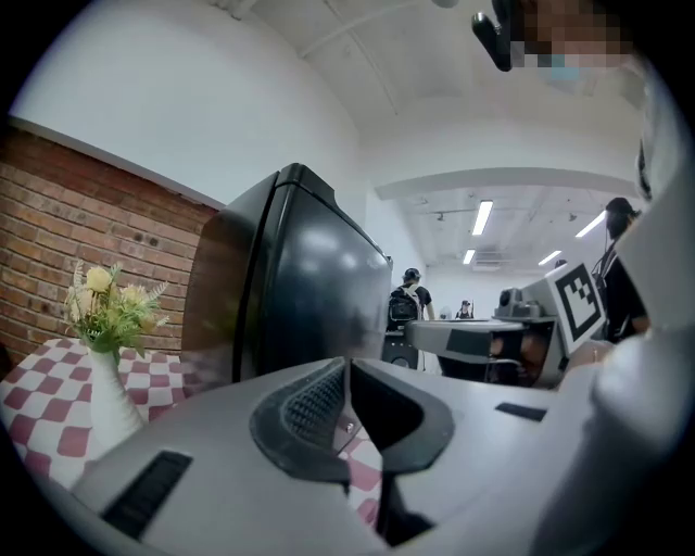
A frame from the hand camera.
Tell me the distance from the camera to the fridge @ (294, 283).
6.5 inches
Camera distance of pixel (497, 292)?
158.8 inches
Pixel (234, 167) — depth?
23.5 inches
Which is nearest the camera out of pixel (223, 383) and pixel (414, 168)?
Pixel (223, 383)
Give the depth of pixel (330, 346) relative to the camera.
8.6 inches
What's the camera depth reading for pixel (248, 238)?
6.8 inches
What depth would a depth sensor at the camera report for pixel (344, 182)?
53.4 inches
